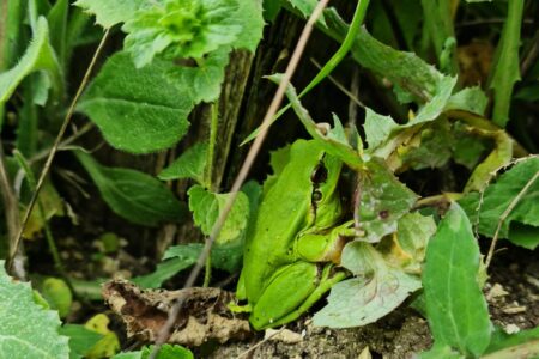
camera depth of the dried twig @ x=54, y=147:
30.2 cm
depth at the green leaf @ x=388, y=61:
29.7 cm
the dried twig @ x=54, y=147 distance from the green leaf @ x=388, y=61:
8.9 cm
